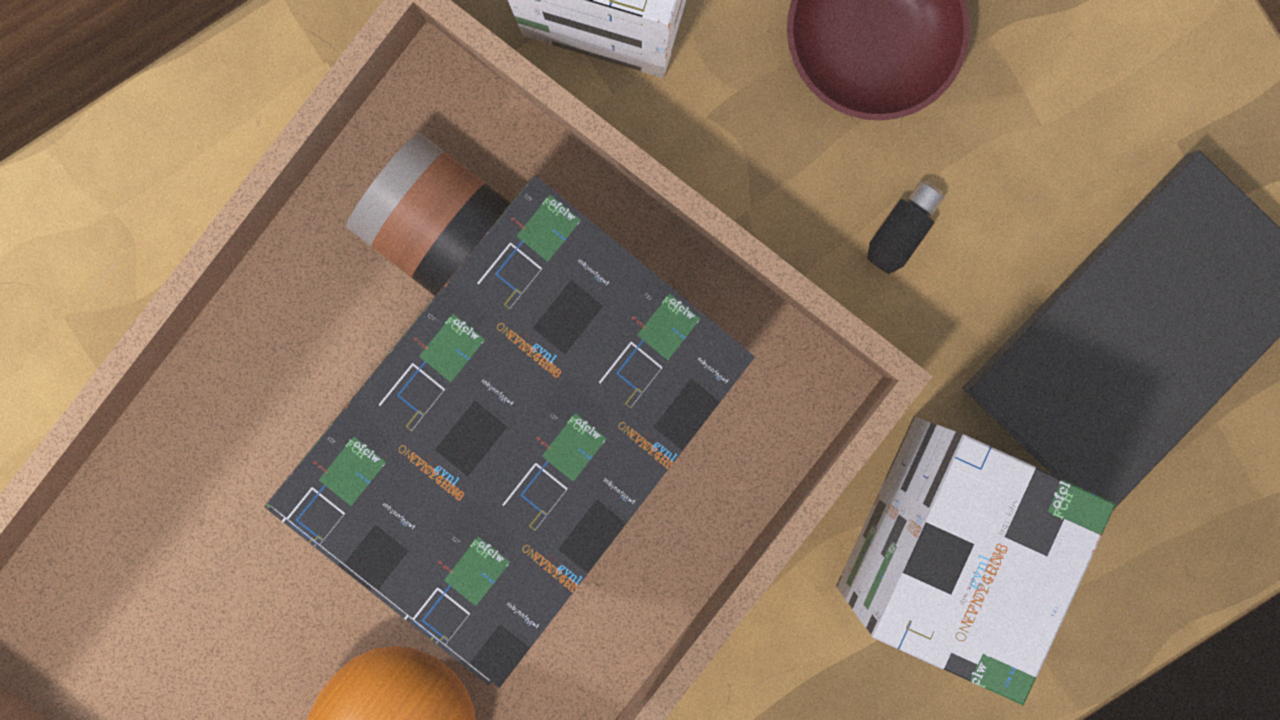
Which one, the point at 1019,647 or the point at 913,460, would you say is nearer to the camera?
the point at 1019,647

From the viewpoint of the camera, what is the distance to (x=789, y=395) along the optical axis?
116.0 centimetres

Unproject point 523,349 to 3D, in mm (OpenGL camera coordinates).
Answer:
(-51, 5, -1057)

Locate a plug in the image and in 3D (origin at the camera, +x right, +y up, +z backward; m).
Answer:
(904, 228), at (0.125, 0.062, -1.141)

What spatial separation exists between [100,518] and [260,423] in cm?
9.0

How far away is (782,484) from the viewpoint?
1.16 metres

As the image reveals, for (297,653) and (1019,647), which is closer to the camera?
(1019,647)

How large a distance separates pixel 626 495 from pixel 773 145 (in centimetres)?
20.4

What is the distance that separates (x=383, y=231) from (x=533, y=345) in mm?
102

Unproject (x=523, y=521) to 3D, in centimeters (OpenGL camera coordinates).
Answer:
(-5.1, -7.0, -104.9)

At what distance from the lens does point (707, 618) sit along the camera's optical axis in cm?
111.0

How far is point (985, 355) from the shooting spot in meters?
1.16

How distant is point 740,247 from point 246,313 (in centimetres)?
24.8

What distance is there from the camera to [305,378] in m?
1.16

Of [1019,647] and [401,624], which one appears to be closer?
[1019,647]

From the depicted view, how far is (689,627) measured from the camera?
3.777ft

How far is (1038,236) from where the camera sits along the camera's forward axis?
3.811ft

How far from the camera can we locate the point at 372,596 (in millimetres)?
1162

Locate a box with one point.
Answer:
(971,558)
